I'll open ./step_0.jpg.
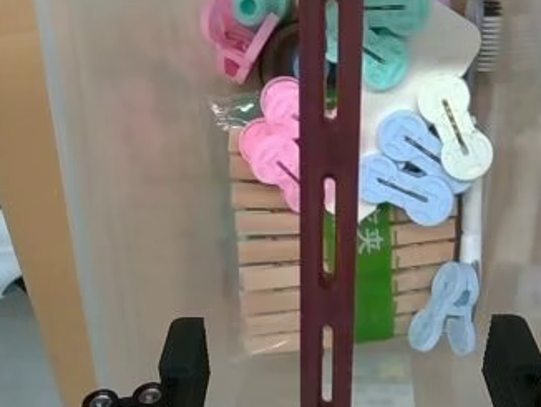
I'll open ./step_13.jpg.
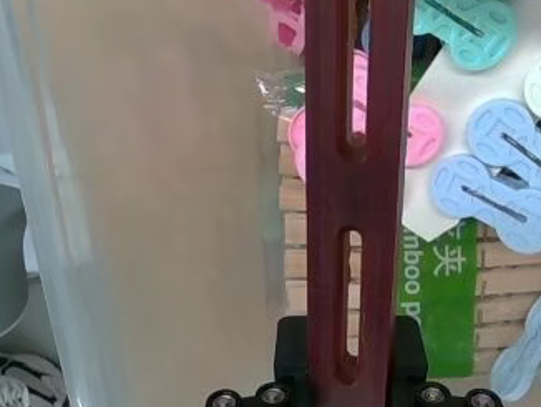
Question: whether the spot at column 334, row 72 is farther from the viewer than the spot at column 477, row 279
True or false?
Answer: False.

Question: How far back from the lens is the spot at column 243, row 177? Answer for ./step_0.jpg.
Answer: Around 0.326 meters.

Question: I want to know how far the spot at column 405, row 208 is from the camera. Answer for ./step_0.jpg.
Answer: Around 0.313 meters.

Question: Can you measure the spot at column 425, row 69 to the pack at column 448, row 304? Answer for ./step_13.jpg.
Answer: Around 0.100 meters.

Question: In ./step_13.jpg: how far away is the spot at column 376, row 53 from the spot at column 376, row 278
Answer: Around 0.049 meters.

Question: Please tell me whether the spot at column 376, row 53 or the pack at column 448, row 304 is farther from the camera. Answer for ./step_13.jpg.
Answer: The pack at column 448, row 304.

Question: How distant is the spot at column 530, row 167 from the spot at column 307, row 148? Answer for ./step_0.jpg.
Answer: Around 0.207 meters.

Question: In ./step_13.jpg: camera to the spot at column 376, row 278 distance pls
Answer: Around 0.146 meters.

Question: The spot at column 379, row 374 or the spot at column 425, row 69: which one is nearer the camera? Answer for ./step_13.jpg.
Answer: The spot at column 379, row 374.

